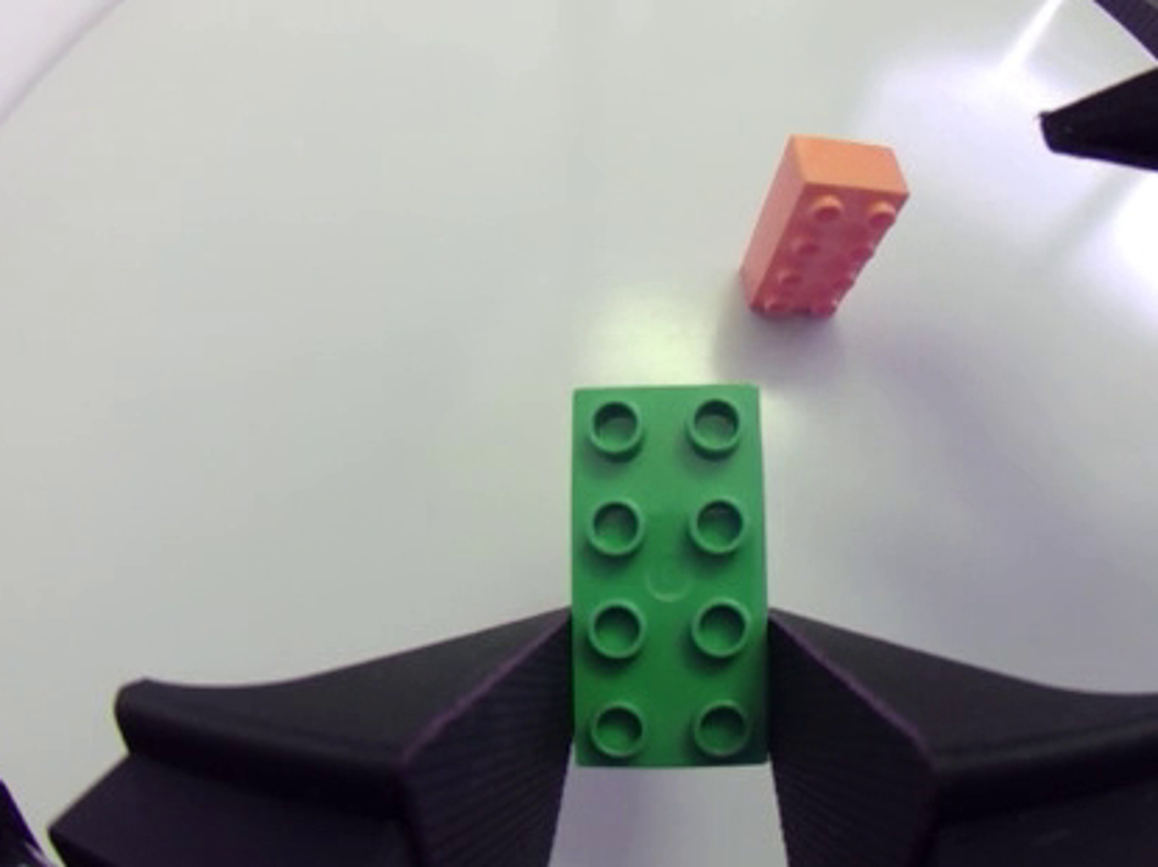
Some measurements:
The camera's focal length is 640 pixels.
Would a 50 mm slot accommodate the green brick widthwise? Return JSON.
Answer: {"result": true}
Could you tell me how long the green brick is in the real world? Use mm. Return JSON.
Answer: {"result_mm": 60}
